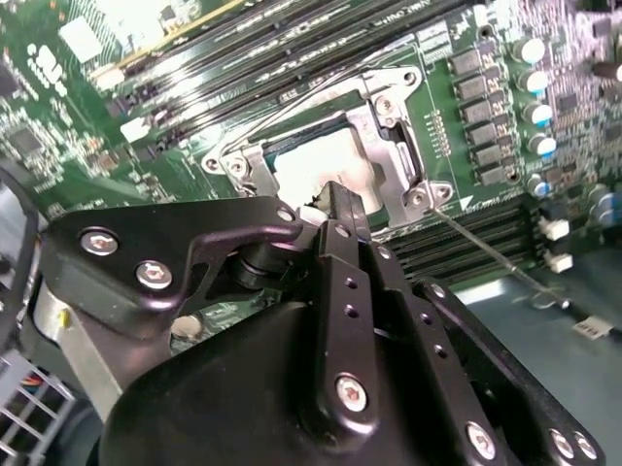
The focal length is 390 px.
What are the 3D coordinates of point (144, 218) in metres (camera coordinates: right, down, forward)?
(-0.037, -0.002, 0.085)

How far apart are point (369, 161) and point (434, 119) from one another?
0.033 m

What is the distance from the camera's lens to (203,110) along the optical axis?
0.165m

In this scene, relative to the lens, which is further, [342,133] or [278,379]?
[342,133]

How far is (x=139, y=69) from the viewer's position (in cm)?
15.2

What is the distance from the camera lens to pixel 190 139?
6.86 inches

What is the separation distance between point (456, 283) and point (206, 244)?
0.531 feet

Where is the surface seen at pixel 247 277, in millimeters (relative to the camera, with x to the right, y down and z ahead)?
(-18, 14, 112)

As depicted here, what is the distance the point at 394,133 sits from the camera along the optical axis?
0.171 metres

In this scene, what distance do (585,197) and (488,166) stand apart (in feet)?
0.179

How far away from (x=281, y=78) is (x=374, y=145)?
4.7 centimetres

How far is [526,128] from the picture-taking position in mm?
168

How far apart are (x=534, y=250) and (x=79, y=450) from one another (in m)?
0.295

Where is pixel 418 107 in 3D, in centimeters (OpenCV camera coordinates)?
(4.7, -5.3, 16.5)

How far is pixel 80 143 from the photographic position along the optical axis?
178 millimetres

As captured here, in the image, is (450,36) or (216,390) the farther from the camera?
(450,36)

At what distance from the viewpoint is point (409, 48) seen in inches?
6.00

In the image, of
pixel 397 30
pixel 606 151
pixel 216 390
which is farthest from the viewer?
pixel 606 151

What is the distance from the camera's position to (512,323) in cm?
19.1

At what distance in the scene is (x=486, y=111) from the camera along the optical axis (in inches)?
6.20

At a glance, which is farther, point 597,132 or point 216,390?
point 597,132

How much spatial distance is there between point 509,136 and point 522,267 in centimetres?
7.5

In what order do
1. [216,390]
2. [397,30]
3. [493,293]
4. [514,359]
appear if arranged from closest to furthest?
[216,390]
[514,359]
[397,30]
[493,293]
